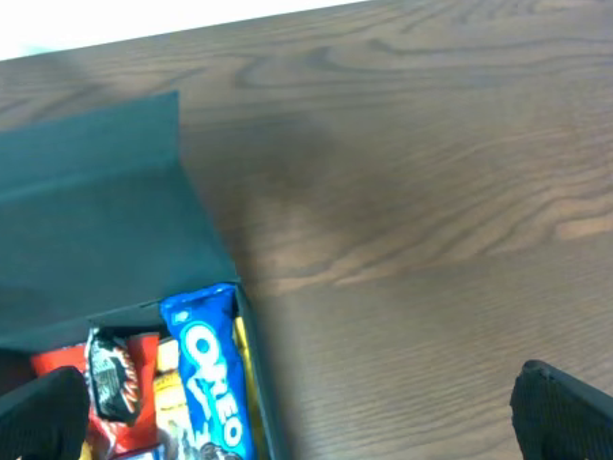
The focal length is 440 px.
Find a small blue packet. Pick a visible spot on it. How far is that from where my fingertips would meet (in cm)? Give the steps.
Where the fingertips would meet: at (295, 396), depth ≈ 9.5 cm
Small blue packet: at (199, 310), depth ≈ 33.6 cm
Forward = object depth - fingertip depth = 33.6 - 9.5 = 24.1 cm
Right of the fingertips ≈ -7.4 cm
Down from the fingertips ≈ 2.3 cm
Straight-line distance = √(forward² + right² + down²) = √(24.1² + (-7.4)² + 2.3²) = 25.3 cm
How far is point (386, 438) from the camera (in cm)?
37.4
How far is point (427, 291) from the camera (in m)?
0.420
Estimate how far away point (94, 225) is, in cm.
21.5
